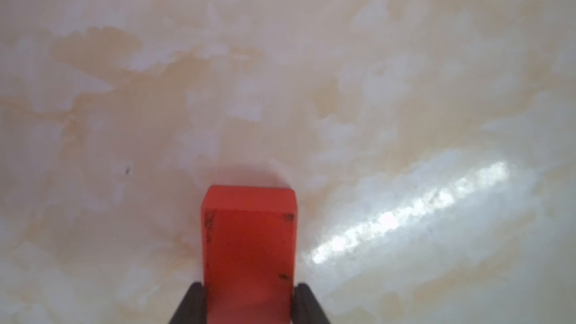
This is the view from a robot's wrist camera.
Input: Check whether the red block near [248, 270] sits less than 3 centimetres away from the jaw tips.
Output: Yes.
